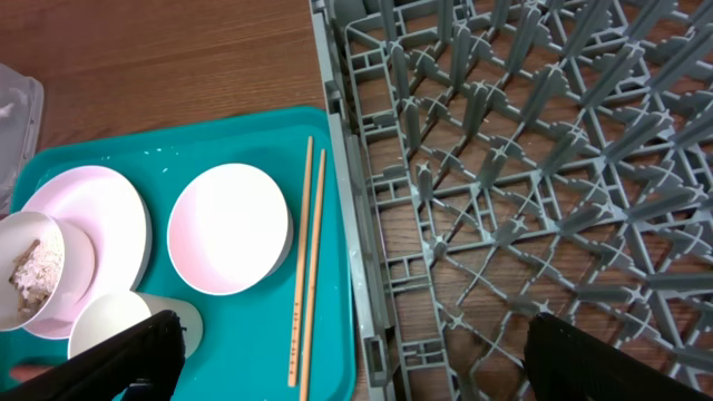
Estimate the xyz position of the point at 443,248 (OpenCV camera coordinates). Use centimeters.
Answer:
(7.5, 4.1, 29.9)

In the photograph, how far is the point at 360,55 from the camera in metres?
0.376

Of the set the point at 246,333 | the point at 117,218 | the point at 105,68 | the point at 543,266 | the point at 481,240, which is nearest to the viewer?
the point at 543,266

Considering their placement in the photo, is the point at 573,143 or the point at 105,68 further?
the point at 105,68

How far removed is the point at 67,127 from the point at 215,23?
0.236 m

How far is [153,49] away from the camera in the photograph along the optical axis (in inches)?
18.46

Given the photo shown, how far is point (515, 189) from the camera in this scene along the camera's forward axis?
0.323m

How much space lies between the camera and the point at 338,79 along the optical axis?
29.7 centimetres

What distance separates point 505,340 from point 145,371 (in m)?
0.290

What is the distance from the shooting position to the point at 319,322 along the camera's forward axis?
1.100 feet

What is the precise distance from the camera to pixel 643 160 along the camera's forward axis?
30.5 centimetres

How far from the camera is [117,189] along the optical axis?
403mm

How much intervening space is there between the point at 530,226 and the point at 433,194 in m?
0.087

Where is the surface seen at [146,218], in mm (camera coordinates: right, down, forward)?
(-218, 21, 378)

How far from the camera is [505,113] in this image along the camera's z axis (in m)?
0.340

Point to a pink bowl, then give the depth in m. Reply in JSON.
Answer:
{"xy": [228, 228], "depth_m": 0.366}

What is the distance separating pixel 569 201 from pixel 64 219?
536 mm

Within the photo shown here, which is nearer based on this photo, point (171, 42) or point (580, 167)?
point (580, 167)
